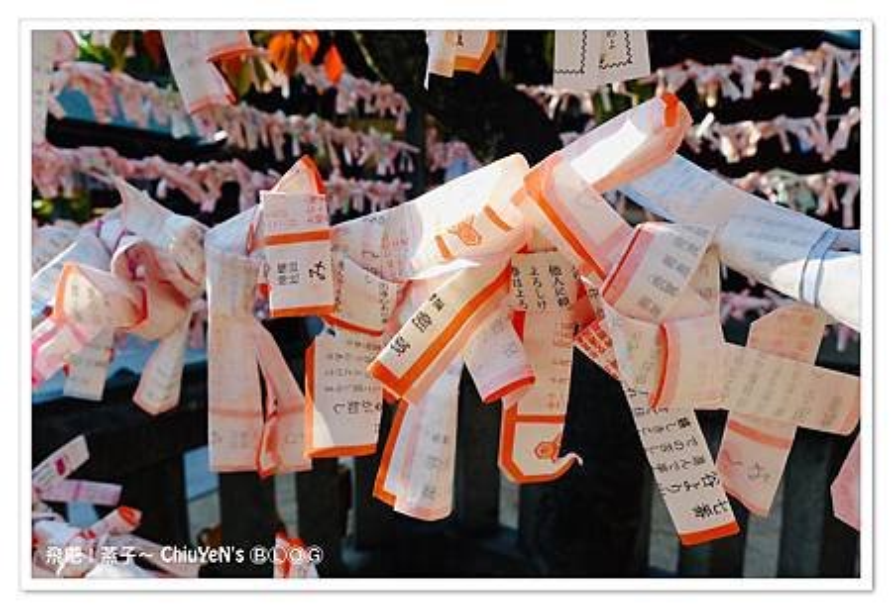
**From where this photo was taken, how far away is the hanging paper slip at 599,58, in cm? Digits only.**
51.4

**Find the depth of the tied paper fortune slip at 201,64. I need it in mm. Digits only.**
589

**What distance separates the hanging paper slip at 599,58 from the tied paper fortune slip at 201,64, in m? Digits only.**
0.217

